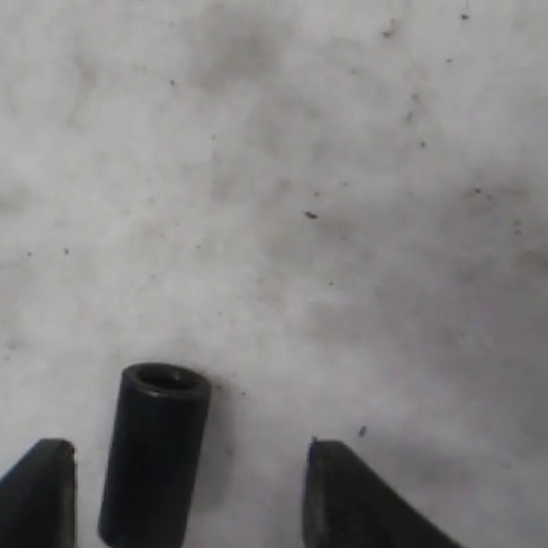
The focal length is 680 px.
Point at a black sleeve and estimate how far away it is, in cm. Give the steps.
Position in the image: (155, 463)
Endpoints: (109, 453), (198, 468)
Size in pixels = sqrt((198 - 109)^2 + (468 - 453)^2) = 90 px
Real size ≈ 1.8 cm
Distance = focal length * real size / size in pixels = 680 * 1.8 / 90 = 13.6 cm
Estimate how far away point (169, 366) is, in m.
0.139
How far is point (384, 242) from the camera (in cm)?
12.9
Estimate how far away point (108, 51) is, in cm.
13.1
